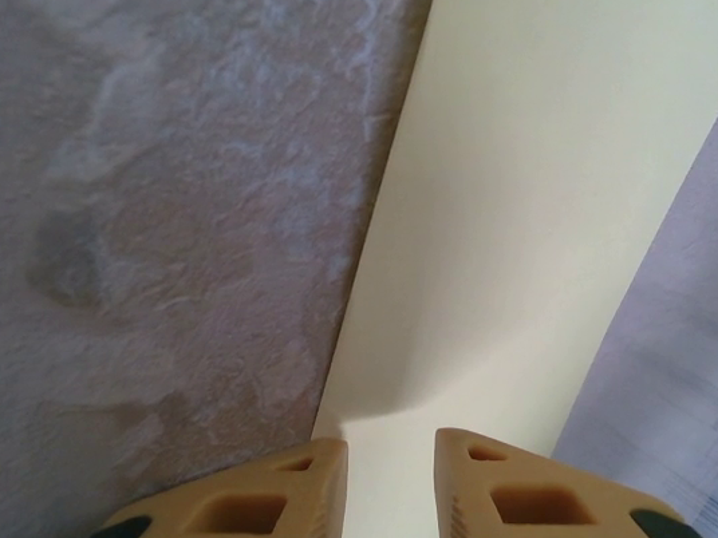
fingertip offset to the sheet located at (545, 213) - right: 3 centimeters, up: 4 centimeters, forward: 3 centimeters
